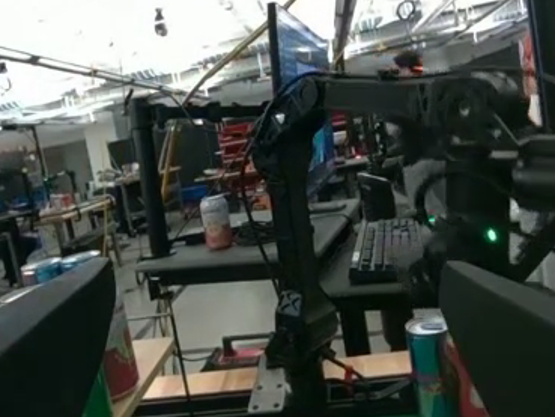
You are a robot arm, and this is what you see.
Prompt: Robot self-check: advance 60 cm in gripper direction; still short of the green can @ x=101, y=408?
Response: no

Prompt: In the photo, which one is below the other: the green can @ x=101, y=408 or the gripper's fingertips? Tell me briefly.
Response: The green can @ x=101, y=408 appears below the gripper's fingertips in the photo.

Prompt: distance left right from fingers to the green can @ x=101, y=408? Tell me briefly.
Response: The lateral offset of the green can @ x=101, y=408 from the gripper fingertips is 13.5 cm left.

